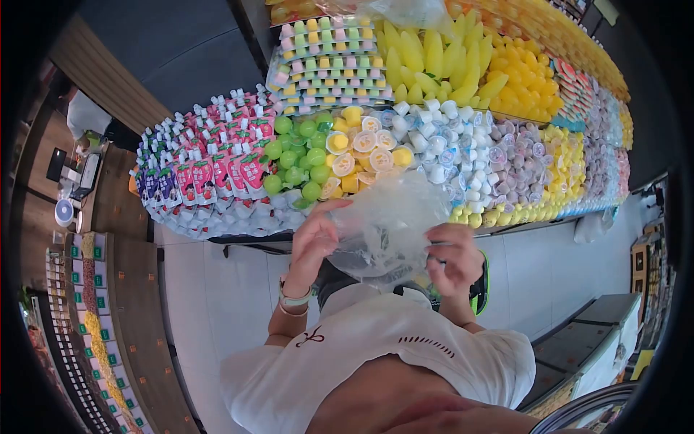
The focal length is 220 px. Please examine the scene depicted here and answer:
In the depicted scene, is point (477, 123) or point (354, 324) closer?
point (354, 324)

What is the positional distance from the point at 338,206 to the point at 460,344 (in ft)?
0.839

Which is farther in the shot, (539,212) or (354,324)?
(539,212)

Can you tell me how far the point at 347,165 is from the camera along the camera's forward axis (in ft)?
1.674

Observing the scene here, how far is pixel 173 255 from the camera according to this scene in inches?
58.28

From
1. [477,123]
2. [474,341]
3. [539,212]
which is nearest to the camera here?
[474,341]

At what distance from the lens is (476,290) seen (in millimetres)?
530

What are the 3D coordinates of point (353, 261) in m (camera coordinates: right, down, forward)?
(0.010, 0.065, 0.291)

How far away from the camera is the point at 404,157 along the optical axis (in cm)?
49.7

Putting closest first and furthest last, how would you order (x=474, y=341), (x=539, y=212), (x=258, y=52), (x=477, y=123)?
(x=474, y=341) < (x=258, y=52) < (x=477, y=123) < (x=539, y=212)

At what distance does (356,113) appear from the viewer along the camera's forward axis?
1.652 ft

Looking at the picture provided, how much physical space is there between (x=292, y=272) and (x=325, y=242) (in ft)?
0.233

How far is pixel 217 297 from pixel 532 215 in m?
1.950

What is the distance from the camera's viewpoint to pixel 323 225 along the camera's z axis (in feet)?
0.947

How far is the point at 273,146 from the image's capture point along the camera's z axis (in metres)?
0.489

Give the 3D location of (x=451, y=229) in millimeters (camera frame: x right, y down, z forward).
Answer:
(122, 19, 235)

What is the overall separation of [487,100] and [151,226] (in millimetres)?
2582

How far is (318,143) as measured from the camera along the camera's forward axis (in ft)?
1.712

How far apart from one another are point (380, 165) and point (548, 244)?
2.070 metres

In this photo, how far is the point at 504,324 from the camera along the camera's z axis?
4.109ft

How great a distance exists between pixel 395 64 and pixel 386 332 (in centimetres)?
52.4

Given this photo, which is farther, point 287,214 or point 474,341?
point 287,214

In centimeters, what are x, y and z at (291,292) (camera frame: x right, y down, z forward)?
(-8.4, 12.3, 32.1)
